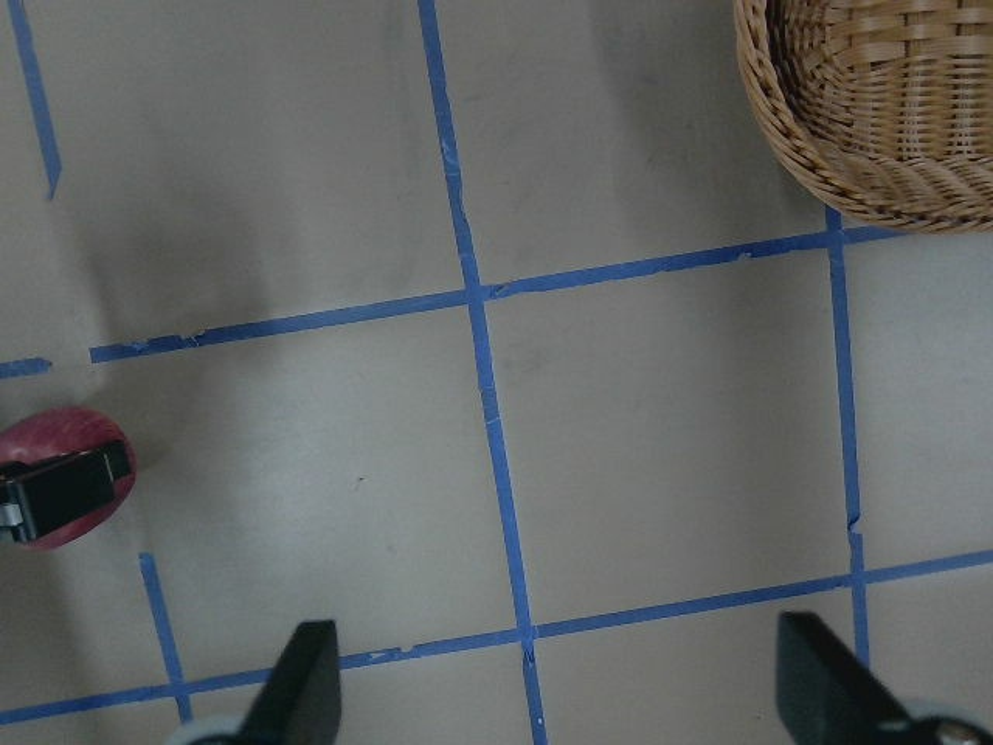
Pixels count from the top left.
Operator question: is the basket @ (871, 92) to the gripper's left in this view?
No
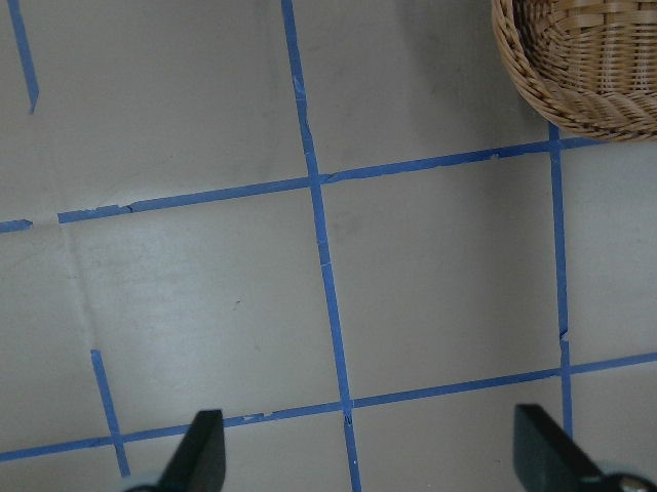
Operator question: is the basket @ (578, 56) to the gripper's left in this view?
No
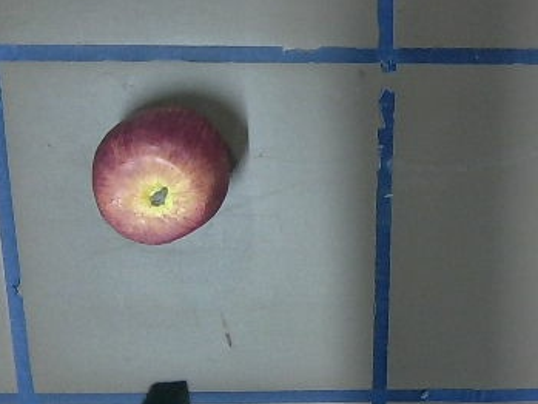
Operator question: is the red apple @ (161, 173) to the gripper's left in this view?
Yes
